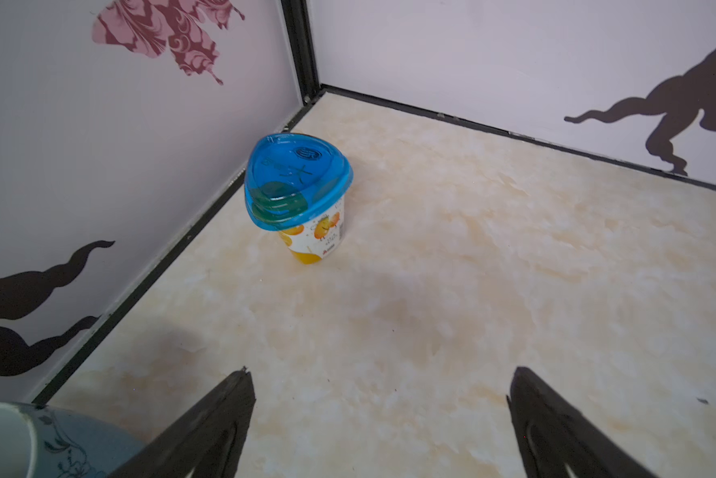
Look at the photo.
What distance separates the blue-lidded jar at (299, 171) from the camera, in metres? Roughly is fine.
0.24 m.
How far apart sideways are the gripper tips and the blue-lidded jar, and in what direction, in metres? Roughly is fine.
Left by 0.07 m.
